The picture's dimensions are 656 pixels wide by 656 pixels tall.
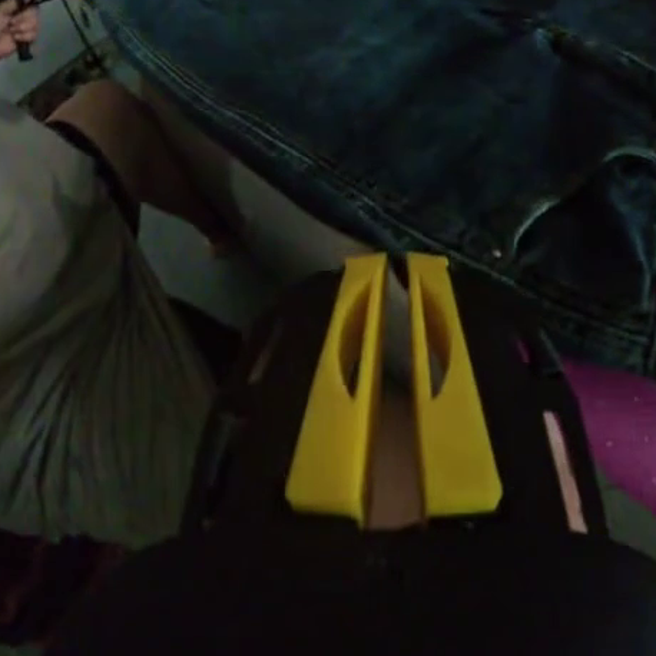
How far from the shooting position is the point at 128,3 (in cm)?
45.3

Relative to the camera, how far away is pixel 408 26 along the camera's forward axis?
0.937 feet

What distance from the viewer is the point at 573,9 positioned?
0.266 metres

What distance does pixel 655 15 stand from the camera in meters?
0.248

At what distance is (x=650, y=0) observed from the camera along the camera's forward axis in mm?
257

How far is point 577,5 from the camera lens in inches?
10.61

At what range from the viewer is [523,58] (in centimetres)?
24.0

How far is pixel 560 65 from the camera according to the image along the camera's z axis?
0.231 m

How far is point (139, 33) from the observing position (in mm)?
410
